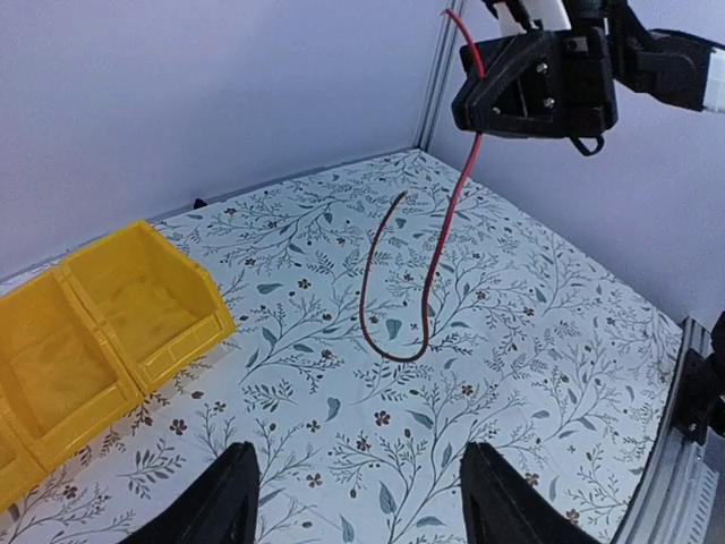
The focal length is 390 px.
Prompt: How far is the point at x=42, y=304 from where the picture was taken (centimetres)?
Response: 32.2

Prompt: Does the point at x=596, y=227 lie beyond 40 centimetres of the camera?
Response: yes

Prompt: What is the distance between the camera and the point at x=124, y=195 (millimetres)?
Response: 502

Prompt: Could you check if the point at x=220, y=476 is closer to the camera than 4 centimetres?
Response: no

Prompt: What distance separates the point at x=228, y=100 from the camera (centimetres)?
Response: 53.5

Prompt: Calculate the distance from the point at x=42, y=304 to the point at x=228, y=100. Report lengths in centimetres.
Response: 39.2

